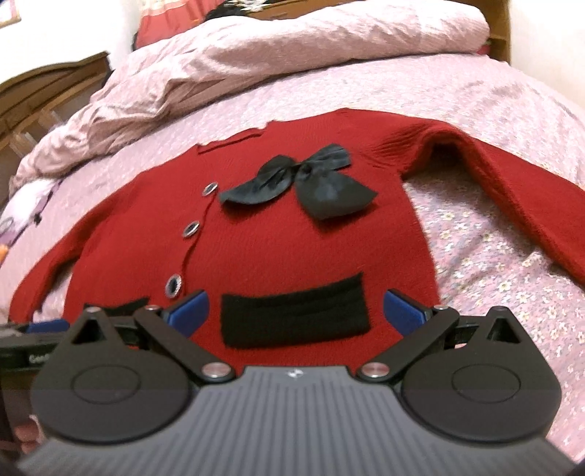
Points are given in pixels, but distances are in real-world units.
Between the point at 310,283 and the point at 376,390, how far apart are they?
0.523ft

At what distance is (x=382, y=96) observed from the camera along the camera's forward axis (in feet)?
1.439

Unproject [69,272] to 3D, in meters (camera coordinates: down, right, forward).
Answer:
(0.070, -0.342, 0.299)

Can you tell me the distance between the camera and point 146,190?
0.383 m

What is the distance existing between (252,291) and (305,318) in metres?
0.050

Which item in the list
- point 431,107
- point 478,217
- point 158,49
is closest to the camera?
point 478,217

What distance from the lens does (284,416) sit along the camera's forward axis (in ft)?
0.141

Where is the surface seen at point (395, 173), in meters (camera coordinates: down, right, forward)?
(-0.053, 0.099, 0.256)

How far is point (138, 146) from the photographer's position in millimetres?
631

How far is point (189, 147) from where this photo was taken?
50.3 cm

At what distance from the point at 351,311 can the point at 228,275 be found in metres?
0.108

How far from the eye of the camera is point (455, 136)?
19.7cm

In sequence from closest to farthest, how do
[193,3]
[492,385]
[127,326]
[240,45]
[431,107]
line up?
[492,385]
[127,326]
[431,107]
[240,45]
[193,3]

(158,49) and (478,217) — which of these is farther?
(158,49)

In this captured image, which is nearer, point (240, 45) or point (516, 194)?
point (516, 194)

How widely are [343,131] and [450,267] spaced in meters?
0.226

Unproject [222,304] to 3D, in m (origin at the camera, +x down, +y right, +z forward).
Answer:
(0.066, -0.063, 0.217)

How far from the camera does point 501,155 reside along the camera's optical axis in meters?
0.232

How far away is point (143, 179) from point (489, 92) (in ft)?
2.102

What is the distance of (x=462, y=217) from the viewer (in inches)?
8.30

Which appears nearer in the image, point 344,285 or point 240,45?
point 344,285

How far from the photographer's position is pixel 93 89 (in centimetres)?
133.7

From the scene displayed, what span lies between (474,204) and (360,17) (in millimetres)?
682
